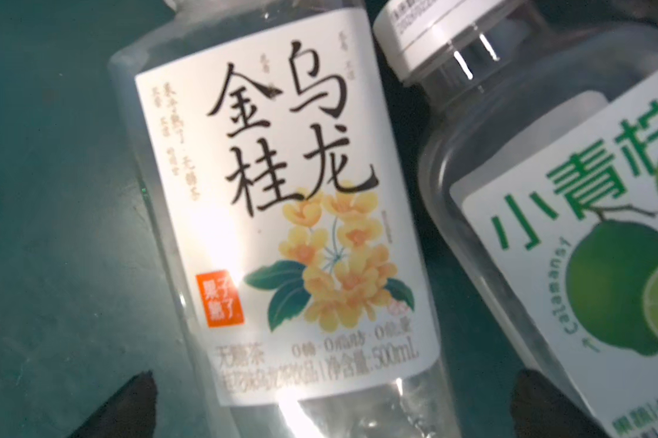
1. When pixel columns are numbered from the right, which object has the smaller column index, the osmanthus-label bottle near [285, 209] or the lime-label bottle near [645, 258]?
The lime-label bottle.
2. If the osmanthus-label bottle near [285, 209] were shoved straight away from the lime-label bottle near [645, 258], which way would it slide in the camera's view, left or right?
Left.
